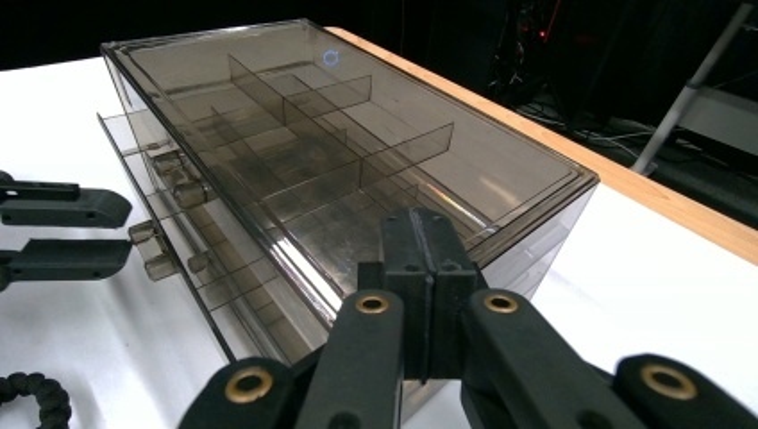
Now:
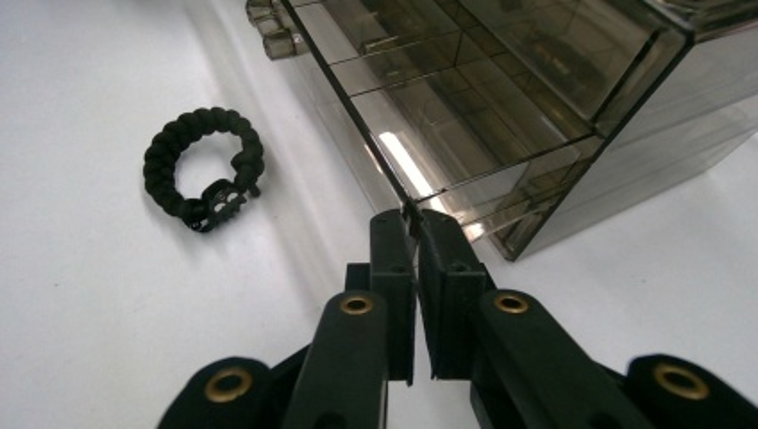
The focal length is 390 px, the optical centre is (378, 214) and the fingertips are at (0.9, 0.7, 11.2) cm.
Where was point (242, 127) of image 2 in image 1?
[43, 392]
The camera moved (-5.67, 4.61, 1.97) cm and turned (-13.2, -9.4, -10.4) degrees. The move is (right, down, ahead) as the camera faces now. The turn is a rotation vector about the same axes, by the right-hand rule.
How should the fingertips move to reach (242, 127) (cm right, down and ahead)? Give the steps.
In image 1: (43, 392)
Lens distortion: small
With the camera's turn undone = (43, 392) rotated by (13.2, 9.4, 10.4) degrees = (141, 233)
Disparity in y = 233 − 127 = 106 px
Pixels from centre = 233 − 214 = 19 px
Depth = (focal length × move down − pixels from centre × move ahead) / disparity = (390 × 4.61 − 19 × 1.97) / 106 = (1797.9 − 37.43) / 106 = 1760.47 / 106 = 16.6 cm
Right of the camera = (x − centre x) × depth / focal length = (242 − 378) × 16.6 / 390 = -5.8 cm
Down from the camera = (y − centre y) × depth / focal length = (127 − 214) × 16.6 / 390 = -3.7 cm
From the fingertips = (right, down, depth) − fingertips = (-5.8, -3.7, 16.6) − (0.9, 0.7, 11.2) = (-6.7, -4.4, 5.4) cm
If I closed now, would that point be between the fingertips? no
